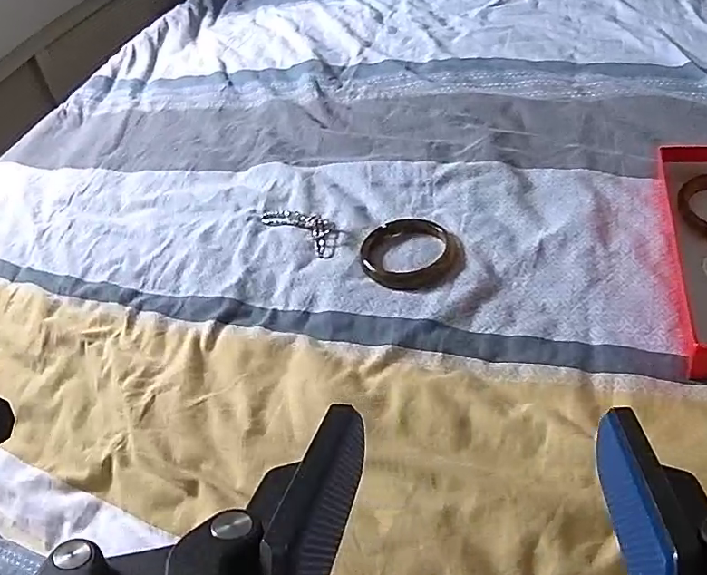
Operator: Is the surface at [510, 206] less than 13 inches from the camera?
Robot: no
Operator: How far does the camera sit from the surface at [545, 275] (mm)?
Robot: Estimated at 395 millimeters.
